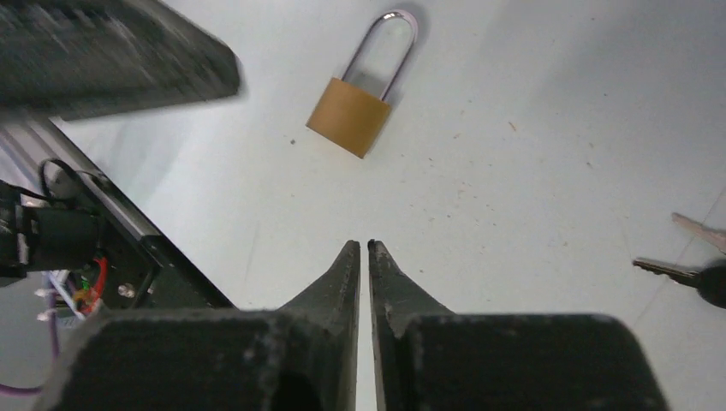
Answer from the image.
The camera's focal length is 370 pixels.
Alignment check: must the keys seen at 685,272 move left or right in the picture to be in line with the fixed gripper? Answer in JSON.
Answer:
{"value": "left"}
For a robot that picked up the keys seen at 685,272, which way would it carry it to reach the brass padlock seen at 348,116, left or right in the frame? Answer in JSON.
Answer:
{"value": "left"}
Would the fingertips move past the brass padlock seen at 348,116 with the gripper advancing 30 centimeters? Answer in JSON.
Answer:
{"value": true}
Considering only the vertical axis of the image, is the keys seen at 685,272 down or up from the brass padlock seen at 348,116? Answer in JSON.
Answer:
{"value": "down"}
